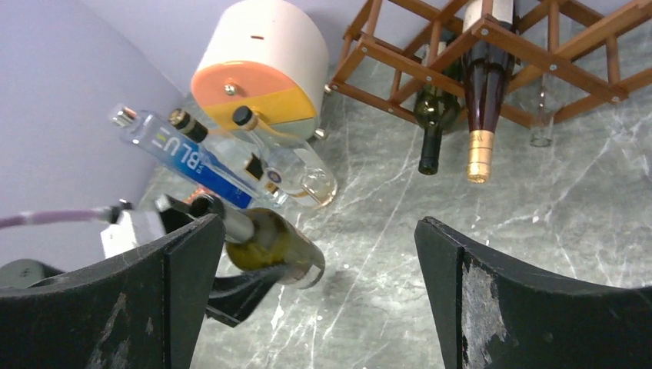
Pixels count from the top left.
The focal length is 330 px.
Suppose the lens is sharp at the distance of the wine bottle seen at (265, 244). Is the dark green bottle seen at (437, 108) blurry from being in front of the focus or behind the focus?
(a) in front of the focus (b) behind the focus
(b)
To carry the dark green bottle seen at (437, 108) over to the wine bottle seen at (265, 244), should the arm head toward the left side of the frame?
(a) no (b) yes
(b)
With a left-right mirroring error, which side of the gripper would the dark green bottle seen at (437, 108) show up on in the camera image, left or right?
(a) left (b) right
(a)
Suppose the image is rotated 180 degrees. Which of the wine bottle seen at (265, 244) or the dark green bottle seen at (437, 108) would end up nearer the top edge?
(a) the dark green bottle (b) the wine bottle
(b)
If the wine bottle seen at (265, 244) slid a bit rightward in the camera's view, would the room between it and the gripper become smaller or larger?
(a) smaller (b) larger
(a)
To bring the camera into contact with one of the wine bottle seen at (265, 244) or the dark green bottle seen at (437, 108), which needs more travel?
(a) the wine bottle (b) the dark green bottle
(b)
